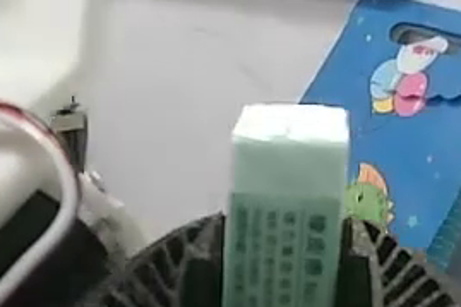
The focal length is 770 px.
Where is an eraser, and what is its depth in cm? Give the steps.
Position in the image: (281, 184)
Edge pixels: (224, 295), (335, 305)
Apparent span = √((335 − 224)² + (305 − 295)²) = 111 px
Physical span ≈ 1.6 cm
Distance from the camera = focal length × physical span / apparent span = 770 × 1.6 / 111 = 11.1 cm
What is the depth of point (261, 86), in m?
0.791
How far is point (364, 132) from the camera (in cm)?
57.2
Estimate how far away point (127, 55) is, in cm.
102.6
